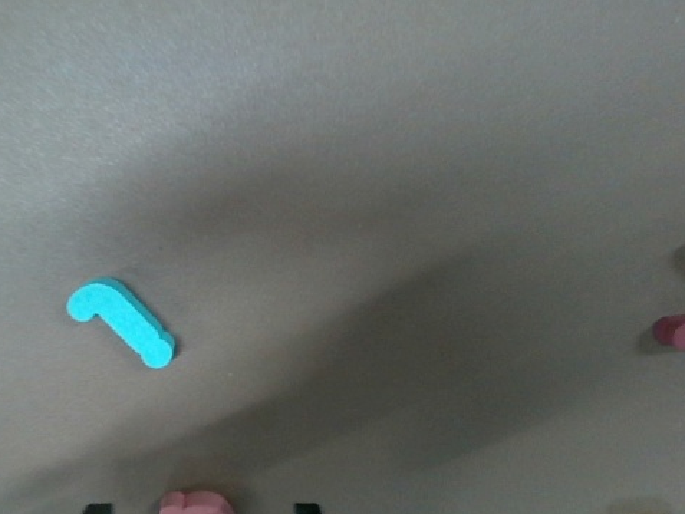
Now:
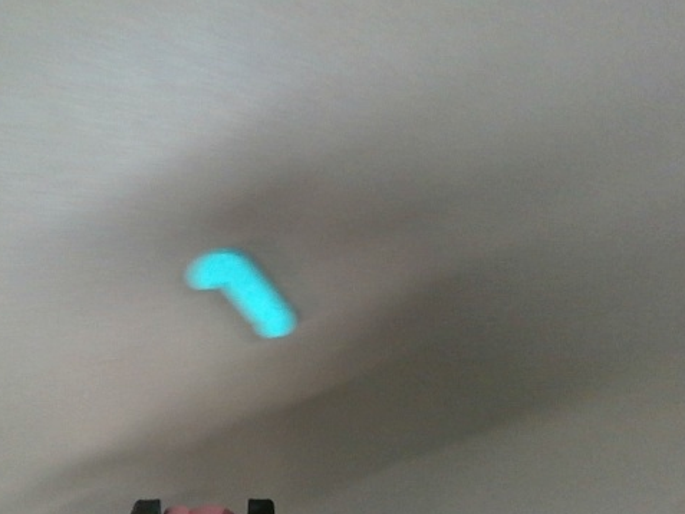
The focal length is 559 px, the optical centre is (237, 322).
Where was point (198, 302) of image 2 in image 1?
[85, 332]
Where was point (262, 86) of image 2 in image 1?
[130, 114]
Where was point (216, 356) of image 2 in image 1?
[104, 387]
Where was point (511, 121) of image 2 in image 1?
[386, 143]
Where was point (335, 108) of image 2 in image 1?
[206, 134]
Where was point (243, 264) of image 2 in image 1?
[119, 295]
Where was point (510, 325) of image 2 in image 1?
[400, 346]
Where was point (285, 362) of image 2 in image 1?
[175, 391]
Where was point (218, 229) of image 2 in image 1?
[97, 258]
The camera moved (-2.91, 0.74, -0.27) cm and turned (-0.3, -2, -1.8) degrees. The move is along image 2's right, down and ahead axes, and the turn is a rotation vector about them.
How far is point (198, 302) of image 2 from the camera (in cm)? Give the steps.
Same point in image 1: (85, 332)
Lens distortion: small
Without the rotation = (85, 332) rotated by (0.3, 2, 1.8) degrees = (106, 325)
Parallax in x = 106 - 198 = -92 px
Pixels from centre = 106 - 237 = -131 px
Depth = (focal length × move right - pixels from centre × move ahead) / parallax = (559 × (-2.91) - (-131) × (-0.27)) / (-92) = (-1626.69 - 35.37) / (-92) = -1662.06 / (-92) = 18.1 cm
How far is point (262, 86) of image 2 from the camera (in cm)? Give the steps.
Same point in image 1: (130, 114)
Lens distortion: small
Without the rotation = (130, 114) rotated by (0.3, 2, 1.8) degrees = (156, 109)
Parallax in x = 156 - 262 = -106 px
Pixels from centre = 156 - 237 = -81 px
Depth = (focal length × move right - pixels from centre × move ahead) / parallax = (559 × (-2.91) - (-81) × (-0.27)) / (-106) = (-1626.69 - 21.87) / (-106) = -1648.56 / (-106) = 15.6 cm
